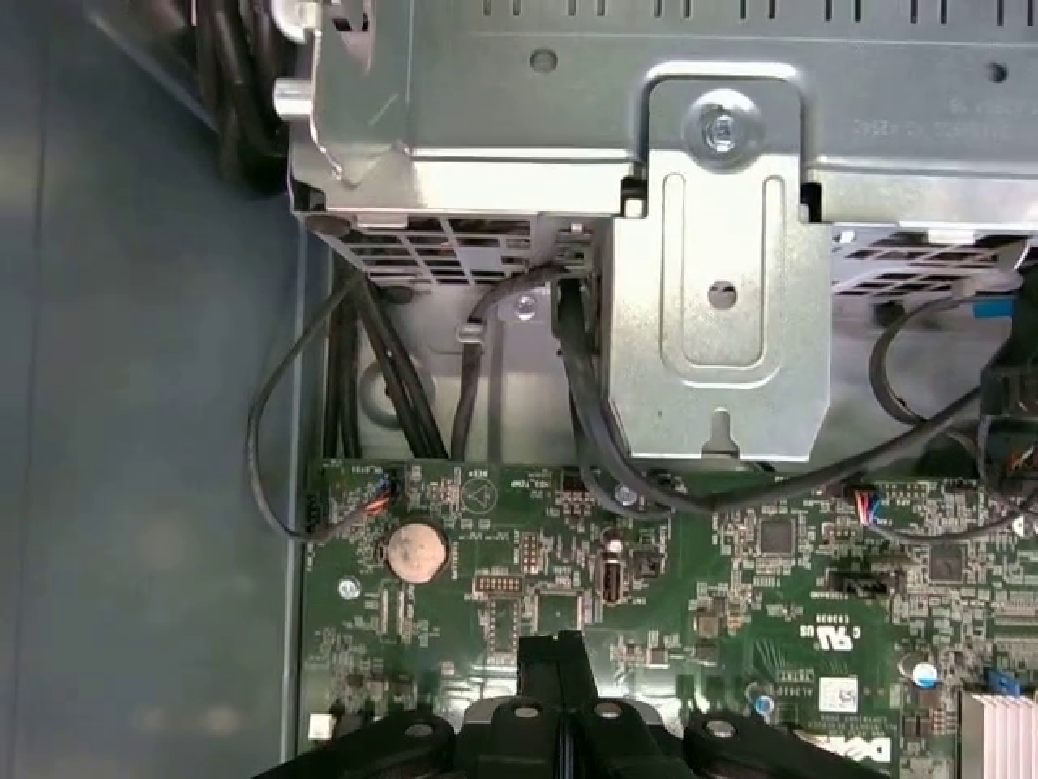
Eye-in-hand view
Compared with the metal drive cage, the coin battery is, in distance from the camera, farther.
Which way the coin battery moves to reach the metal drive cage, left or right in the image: right.
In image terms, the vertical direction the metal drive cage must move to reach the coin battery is down.
